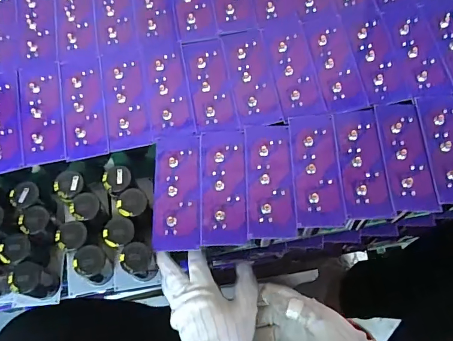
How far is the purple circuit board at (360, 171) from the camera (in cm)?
44.9
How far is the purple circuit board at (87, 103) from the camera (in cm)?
49.7
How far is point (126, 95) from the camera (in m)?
0.49
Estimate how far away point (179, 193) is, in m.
0.45
